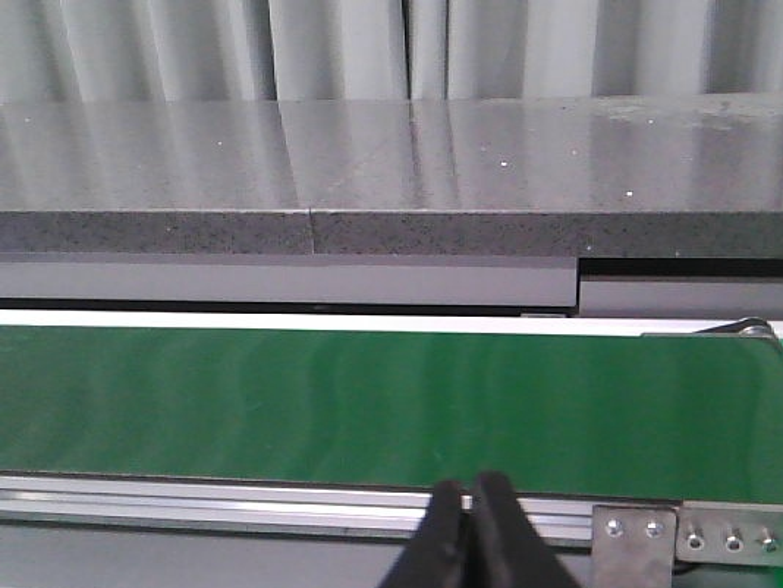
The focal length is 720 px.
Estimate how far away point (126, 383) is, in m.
0.394
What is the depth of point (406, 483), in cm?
30.8
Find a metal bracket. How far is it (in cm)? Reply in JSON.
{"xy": [634, 535], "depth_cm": 29.0}
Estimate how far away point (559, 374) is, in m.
0.383
